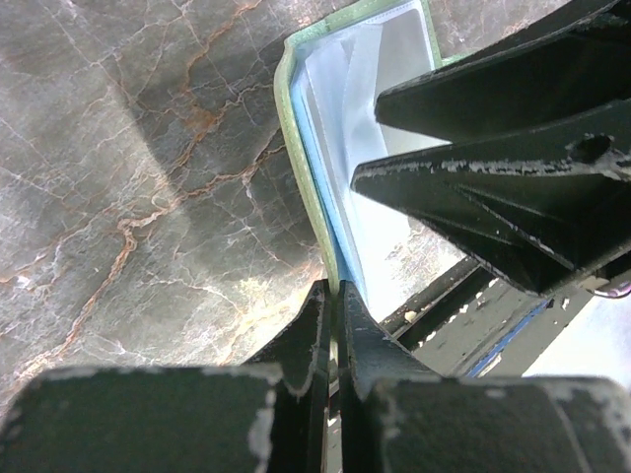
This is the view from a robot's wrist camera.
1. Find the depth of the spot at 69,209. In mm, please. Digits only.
141
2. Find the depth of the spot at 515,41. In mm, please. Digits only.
138
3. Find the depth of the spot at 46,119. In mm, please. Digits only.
133
